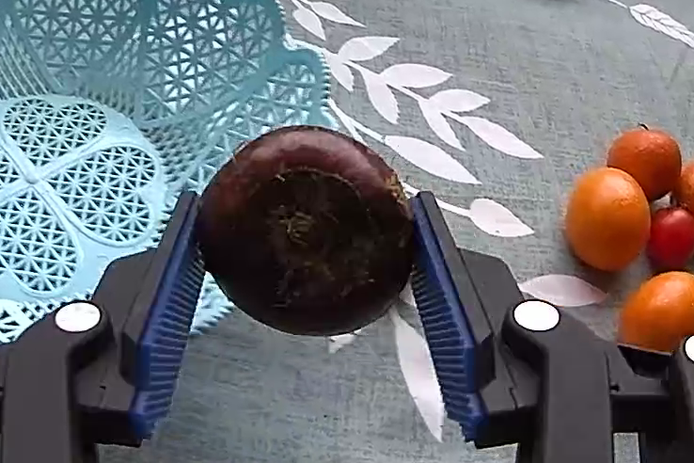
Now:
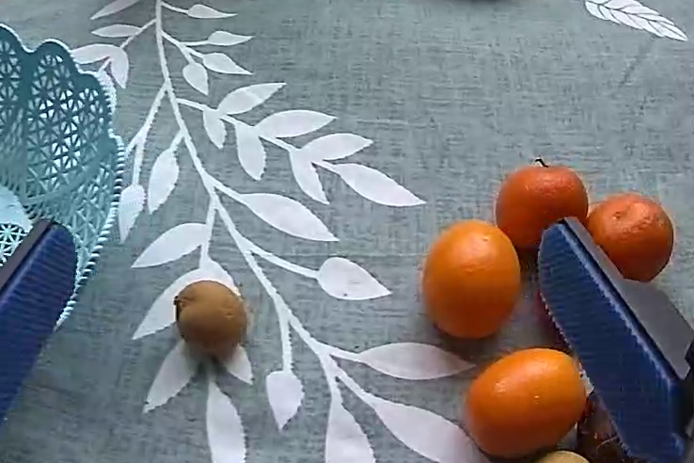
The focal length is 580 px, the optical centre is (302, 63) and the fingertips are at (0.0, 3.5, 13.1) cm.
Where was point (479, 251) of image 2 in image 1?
[625, 191]
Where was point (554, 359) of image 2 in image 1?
[691, 279]
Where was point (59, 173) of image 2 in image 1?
[194, 94]
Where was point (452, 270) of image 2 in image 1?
[597, 208]
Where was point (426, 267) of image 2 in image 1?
[569, 206]
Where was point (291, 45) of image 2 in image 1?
[396, 5]
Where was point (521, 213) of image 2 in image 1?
[640, 165]
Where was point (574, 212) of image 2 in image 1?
[676, 169]
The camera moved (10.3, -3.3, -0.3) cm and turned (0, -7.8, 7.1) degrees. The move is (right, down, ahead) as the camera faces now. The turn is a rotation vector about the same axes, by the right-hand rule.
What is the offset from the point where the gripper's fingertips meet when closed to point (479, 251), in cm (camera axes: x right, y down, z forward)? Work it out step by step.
Same point in image 1: (625, 191)
Lens distortion: too large to triangulate
Depth ≈ 19.1 cm
Right of the camera ≈ 6.3 cm
Down from the camera ≈ 6.6 cm
From the fingertips = (right, down, depth) - fingertips = (6.3, 6.6, 19.1) - (0.0, 3.5, 13.1) = (6.3, 3.1, 6.0) cm
Would closing now pinch that exact spot? no
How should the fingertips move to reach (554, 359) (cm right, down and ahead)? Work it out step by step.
Same point in image 1: (691, 279)
Lens distortion: too large to triangulate
Depth ≈ 15.8 cm
Right of the camera ≈ 8.2 cm
Down from the camera ≈ 9.6 cm
From the fingertips = (right, down, depth) - fingertips = (8.2, 9.6, 15.8) - (0.0, 3.5, 13.1) = (8.2, 6.1, 2.7) cm
Would closing now pinch that exact spot? no
